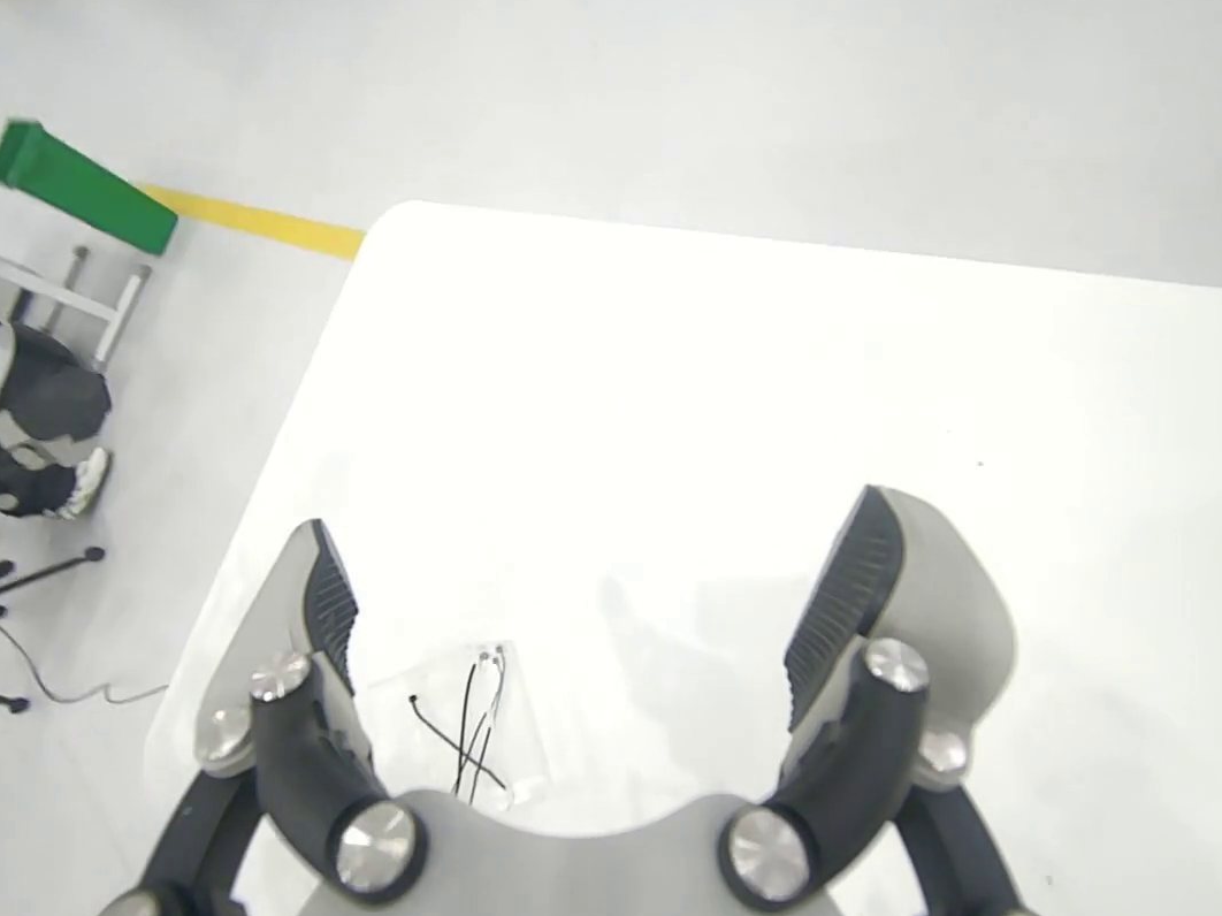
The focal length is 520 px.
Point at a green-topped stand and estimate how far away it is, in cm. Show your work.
Position in the image: (84, 190)
Edges: (72, 216), (97, 162)
Size in the image = sqrt((97 - 72)^2 + (216 - 162)^2) = 60 px
Physical size: about 21.3 cm
Depth = focal length * physical size / size in the image = 520 * 21.3 / 60 = 184.6 cm
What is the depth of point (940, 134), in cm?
92.4
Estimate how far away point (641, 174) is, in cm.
118.9
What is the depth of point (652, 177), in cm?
117.5
